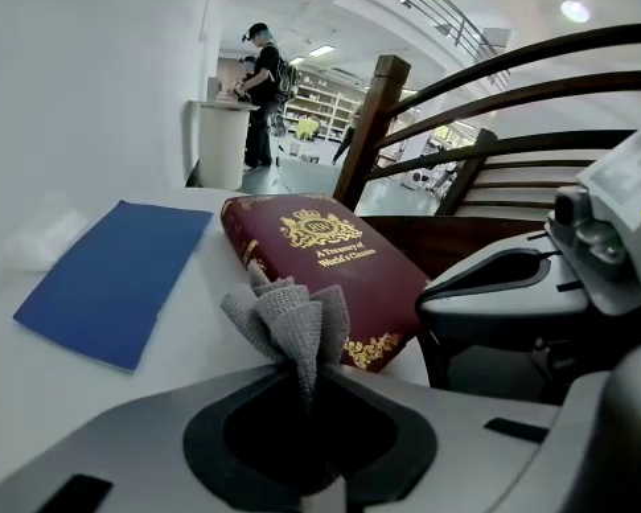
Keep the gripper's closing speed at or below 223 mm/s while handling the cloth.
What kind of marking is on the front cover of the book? An ornate gold crest with lettering
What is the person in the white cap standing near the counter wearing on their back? The cap is black; they wear a backpack.
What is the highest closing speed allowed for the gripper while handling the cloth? The gripper may close at no more than 223 mm/s.
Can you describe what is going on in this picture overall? A gripper in the foreground is by a bunched cloth over a white table that holds a hardback book and a flat rectangular item. A wooden slatted chair back and another piece of robot equipment are on the right. Behind them is a bright indoor space with shelves and a person standing at a counter.
From the camera, how far is the spot at pixel (377, 172)? Measure in cm. 123.6 centimeters.
